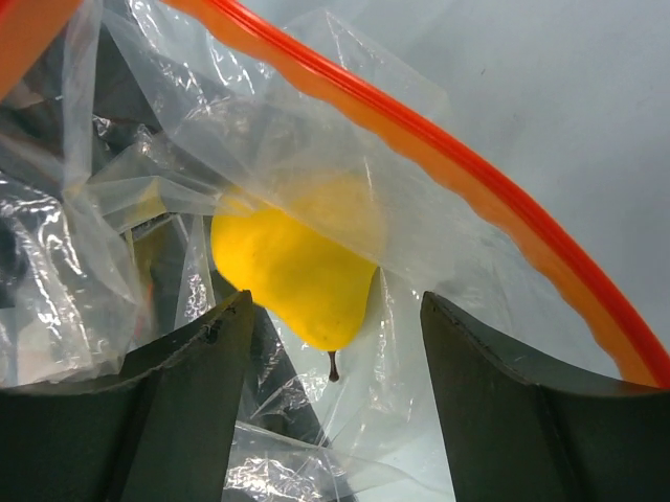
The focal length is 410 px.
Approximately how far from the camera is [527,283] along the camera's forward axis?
6.75 inches

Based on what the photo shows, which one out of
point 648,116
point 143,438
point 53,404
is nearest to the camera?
point 53,404

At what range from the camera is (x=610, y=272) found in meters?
0.155

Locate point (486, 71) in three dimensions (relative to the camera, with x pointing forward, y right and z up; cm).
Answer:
(18.4, 6.6, 8.4)

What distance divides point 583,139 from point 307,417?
20.2 centimetres

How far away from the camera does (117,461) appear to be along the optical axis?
0.208 ft

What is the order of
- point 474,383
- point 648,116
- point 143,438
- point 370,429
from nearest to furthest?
point 143,438, point 474,383, point 648,116, point 370,429

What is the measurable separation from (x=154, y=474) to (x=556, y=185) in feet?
0.554

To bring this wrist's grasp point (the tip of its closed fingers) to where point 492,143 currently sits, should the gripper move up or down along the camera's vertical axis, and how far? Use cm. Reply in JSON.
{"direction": "up", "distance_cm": 6.7}

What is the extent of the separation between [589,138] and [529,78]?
0.037 m

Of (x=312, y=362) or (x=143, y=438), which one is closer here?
(x=143, y=438)

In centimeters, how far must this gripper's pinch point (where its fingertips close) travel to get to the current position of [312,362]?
10.4

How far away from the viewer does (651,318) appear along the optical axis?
0.146m

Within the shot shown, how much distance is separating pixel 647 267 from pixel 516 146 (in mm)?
69

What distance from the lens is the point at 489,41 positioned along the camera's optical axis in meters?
0.182

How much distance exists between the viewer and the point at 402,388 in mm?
208

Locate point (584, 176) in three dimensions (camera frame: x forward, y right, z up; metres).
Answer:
(0.160, 0.097, 0.032)

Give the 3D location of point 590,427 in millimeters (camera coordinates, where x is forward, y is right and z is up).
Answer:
(50, 31, -21)

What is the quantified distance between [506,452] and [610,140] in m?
0.134

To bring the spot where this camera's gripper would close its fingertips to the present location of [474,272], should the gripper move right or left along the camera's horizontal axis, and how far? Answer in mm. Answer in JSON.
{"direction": "right", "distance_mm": 61}

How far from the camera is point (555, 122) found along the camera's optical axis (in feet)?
0.547

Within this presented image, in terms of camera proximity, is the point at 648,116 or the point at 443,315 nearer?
the point at 443,315

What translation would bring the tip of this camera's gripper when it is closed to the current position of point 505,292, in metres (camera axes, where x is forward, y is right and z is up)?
(0.026, 0.072, 0.001)

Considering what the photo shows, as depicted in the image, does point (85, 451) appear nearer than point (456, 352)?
Yes

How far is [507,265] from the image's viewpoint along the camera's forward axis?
0.175 metres

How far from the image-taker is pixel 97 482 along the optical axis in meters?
0.062

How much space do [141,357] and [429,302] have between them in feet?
0.296
